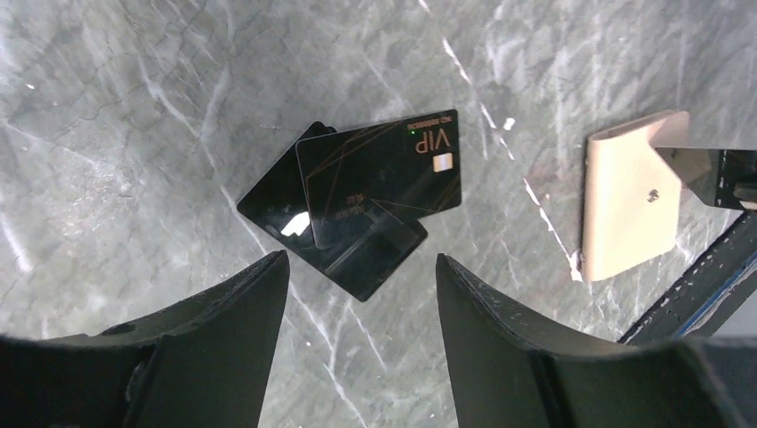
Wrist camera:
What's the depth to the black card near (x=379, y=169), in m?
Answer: 0.190 metres
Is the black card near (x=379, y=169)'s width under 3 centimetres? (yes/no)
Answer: no
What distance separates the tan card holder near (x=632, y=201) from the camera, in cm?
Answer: 25.3 centimetres
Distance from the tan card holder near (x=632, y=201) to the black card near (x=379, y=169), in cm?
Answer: 18.0 centimetres
